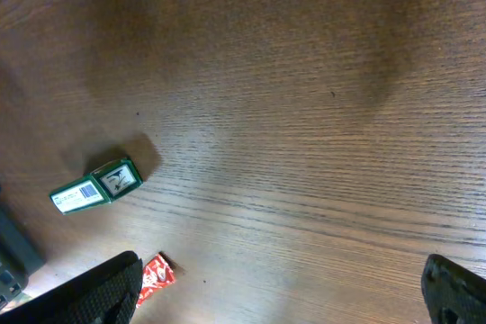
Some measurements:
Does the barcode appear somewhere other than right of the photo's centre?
Yes.
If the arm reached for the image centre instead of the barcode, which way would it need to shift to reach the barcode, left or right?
Left.
